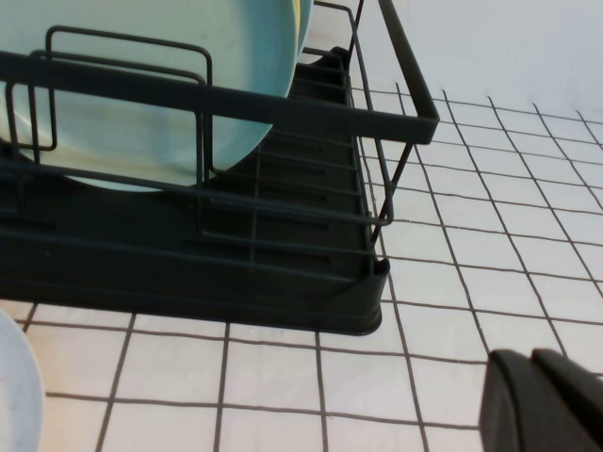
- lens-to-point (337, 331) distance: 317 millimeters
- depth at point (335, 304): 309 millimeters
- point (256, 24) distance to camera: 294 millimeters
